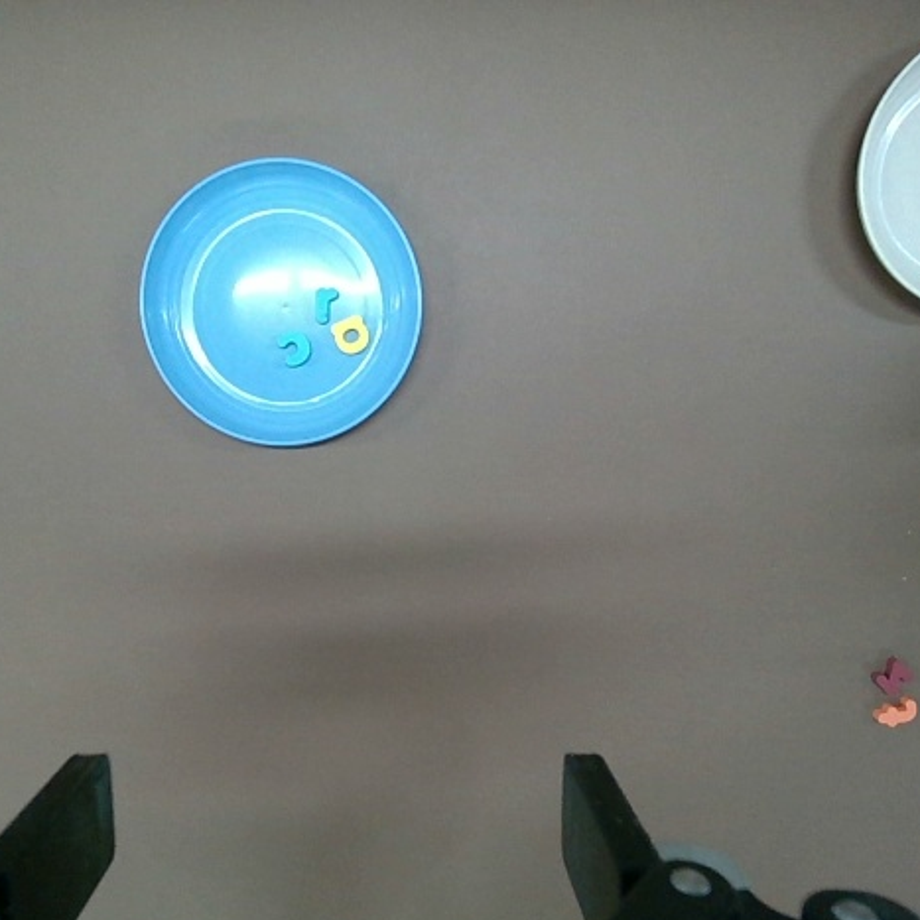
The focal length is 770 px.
Input: What left/right and up/down correction puts the blue plate near (278, 276) dead ahead of the jaws (centimetres)?
Output: 6.9 cm left and 17.4 cm up
Input: Is the blue plate near (278, 276) beyond where the jaws end up after a 60 cm advance along their pointing direction? Return a boolean.
Output: False
